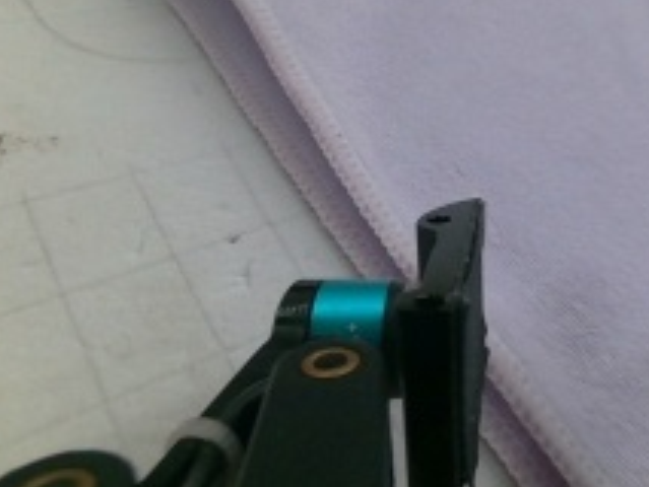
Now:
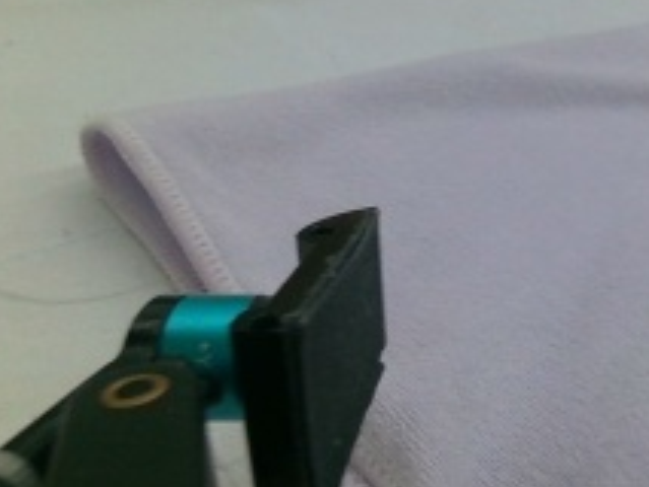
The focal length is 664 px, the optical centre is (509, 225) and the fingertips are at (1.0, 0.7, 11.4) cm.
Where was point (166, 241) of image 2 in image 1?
[230, 37]
